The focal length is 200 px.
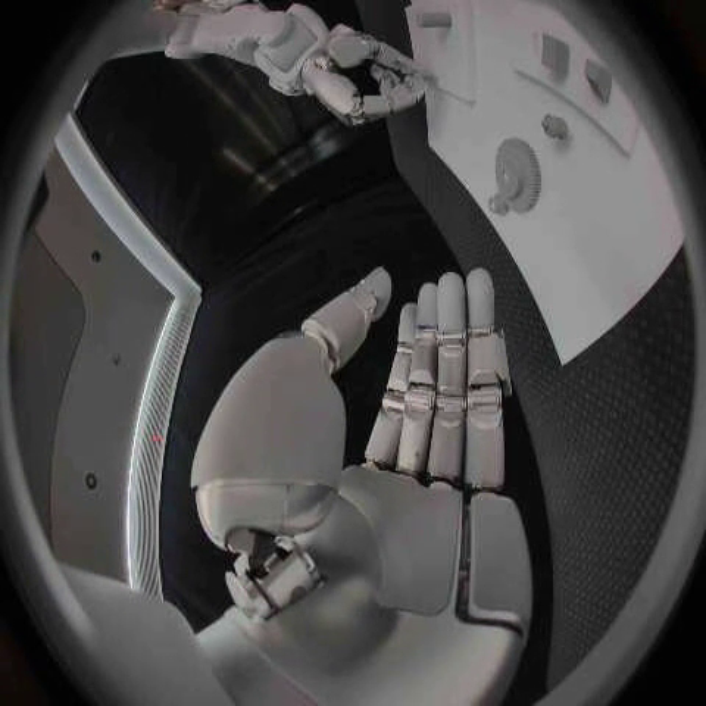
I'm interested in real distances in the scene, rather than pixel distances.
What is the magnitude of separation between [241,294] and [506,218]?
59.96 inches

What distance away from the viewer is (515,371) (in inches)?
9.89

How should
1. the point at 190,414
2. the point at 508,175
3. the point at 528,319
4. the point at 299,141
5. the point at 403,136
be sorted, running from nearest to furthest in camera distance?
the point at 508,175 < the point at 528,319 < the point at 403,136 < the point at 299,141 < the point at 190,414

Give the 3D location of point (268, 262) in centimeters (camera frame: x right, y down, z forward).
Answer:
(-62.7, -52.5, 130.2)

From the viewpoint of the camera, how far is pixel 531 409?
0.22m

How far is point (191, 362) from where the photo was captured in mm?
1298

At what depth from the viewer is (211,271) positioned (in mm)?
1400

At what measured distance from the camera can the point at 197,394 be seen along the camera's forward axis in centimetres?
116.9

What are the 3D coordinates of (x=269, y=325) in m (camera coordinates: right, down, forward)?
(-0.495, -0.129, 1.087)

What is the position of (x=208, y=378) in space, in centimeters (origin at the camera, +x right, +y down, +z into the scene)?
(-103.3, 13.9, 117.3)

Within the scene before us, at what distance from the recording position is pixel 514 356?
0.25 metres

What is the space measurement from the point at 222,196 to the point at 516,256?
4.927 feet

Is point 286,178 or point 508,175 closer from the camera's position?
point 508,175

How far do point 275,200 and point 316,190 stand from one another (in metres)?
0.28

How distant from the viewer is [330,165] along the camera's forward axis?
103.8cm

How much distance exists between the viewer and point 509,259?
19.8 centimetres

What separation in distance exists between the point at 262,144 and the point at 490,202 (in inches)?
48.66

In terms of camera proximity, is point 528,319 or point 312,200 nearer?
point 528,319

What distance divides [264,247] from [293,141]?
2.314 ft

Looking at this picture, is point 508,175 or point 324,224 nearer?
point 508,175

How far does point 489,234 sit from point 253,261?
5.173 feet

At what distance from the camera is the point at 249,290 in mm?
1279

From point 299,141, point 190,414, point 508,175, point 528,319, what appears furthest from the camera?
point 190,414
